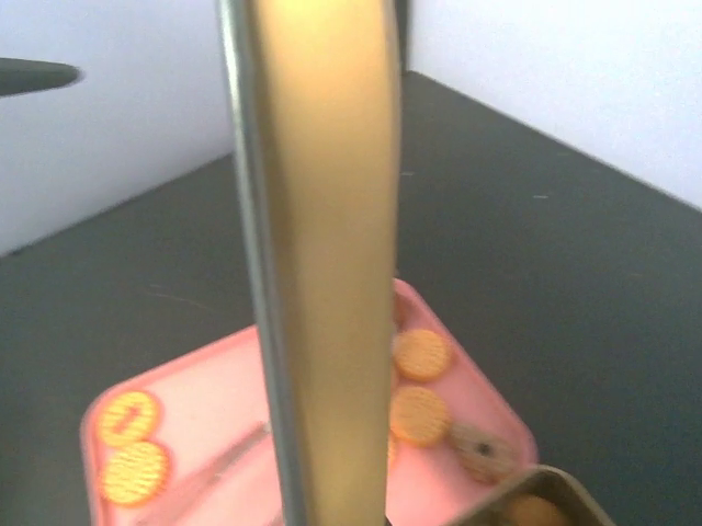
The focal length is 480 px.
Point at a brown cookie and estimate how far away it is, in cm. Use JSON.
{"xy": [484, 452], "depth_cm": 34.6}
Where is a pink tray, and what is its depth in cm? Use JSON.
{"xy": [206, 386], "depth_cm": 40.9}
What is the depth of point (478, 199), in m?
0.552
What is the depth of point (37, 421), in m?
0.402
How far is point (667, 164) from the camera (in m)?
0.542
